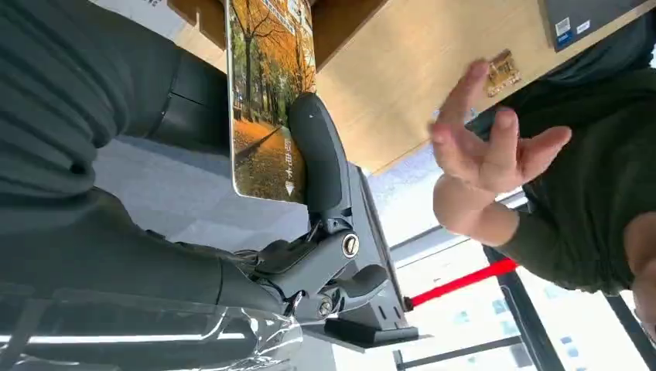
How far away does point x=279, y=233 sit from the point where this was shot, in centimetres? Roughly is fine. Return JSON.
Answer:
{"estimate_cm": 268}
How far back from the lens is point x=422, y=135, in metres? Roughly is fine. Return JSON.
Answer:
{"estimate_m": 0.62}
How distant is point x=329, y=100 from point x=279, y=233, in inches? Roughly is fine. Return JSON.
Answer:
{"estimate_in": 90}
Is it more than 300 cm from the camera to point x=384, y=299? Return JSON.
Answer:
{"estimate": false}
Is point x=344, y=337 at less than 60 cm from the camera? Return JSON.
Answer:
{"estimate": false}
